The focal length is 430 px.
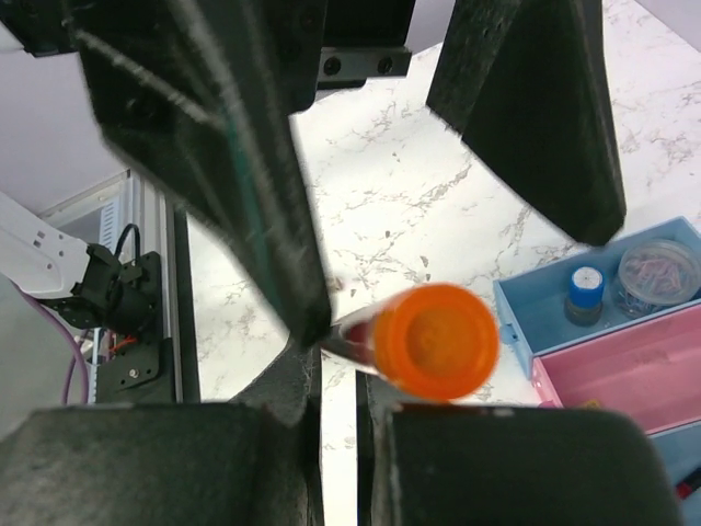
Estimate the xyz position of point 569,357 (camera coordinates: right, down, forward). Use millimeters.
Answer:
(186, 79, 358)

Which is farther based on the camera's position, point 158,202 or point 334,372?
point 158,202

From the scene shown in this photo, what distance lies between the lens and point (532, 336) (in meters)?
0.418

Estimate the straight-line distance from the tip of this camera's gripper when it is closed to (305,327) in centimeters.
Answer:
8.3

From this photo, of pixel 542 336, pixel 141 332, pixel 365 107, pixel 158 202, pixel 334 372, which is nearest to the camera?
pixel 542 336

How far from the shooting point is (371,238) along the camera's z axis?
1.754 ft

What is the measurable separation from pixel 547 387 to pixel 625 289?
0.120m

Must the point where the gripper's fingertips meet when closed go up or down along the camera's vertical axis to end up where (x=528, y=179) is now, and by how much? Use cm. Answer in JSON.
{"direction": "up", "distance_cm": 4.4}

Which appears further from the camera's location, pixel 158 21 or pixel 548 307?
pixel 548 307

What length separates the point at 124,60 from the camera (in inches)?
3.35

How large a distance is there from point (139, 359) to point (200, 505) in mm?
595

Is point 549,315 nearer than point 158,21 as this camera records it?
No

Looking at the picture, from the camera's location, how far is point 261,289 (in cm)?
7.4

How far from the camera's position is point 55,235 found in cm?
44.0

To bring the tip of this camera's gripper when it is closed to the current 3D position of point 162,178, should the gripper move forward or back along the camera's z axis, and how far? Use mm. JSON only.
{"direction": "back", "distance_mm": 58}

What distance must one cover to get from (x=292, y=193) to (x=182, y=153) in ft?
0.141

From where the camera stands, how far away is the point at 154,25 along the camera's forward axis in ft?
0.289

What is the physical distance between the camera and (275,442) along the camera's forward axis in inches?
1.70

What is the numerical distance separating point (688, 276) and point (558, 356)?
0.134 m

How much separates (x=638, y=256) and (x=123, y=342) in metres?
0.603

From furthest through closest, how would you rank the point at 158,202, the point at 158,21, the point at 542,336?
the point at 158,202, the point at 542,336, the point at 158,21

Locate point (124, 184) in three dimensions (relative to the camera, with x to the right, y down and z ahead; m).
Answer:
(-0.396, -0.139, 0.750)

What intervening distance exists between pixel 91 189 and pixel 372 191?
1.781ft

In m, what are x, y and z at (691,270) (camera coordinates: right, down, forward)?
(0.289, 0.005, 0.356)

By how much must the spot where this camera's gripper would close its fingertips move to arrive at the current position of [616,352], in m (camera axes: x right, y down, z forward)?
(0.243, 0.059, 0.233)

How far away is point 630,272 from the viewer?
14.71 inches

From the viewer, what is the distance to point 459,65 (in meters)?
0.128
